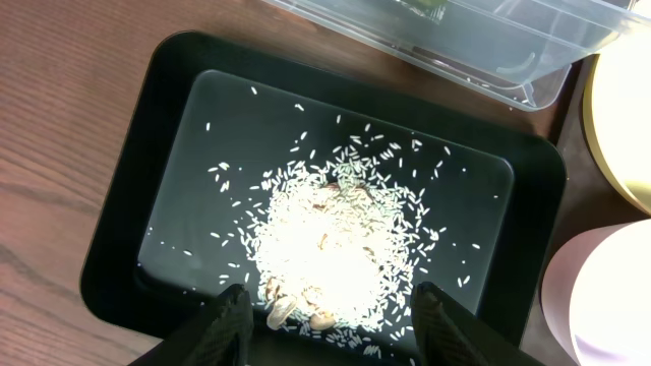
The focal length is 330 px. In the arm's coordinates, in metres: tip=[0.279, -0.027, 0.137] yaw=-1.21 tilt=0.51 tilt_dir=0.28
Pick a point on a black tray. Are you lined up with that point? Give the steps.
Black tray: at (495, 188)
Spot straight below the gripper: (317, 241)
Offset right in the image ≈ 0.130 m
Offset up in the image ≈ 0.040 m
Image right, in the arm's axes = (cos(yaw), sin(yaw)) = (cos(-1.21), sin(-1.21)) = (0.353, -0.936)
Image up, in the arm's axes = (-sin(yaw), cos(yaw)) = (0.936, 0.353)
Move = offset right × image right + offset up × image up = 0.130 × (0.353, -0.936) + 0.040 × (0.936, 0.353) = (0.083, -0.108) m
Goal = tip + move = (0.279, -0.027) + (0.083, -0.108) = (0.362, -0.135) m
Distance to move = √(0.083² + (-0.108)²) = 0.136 m
Lined up (within 0.02 m)? 0.136 ≥ 0.02, so no
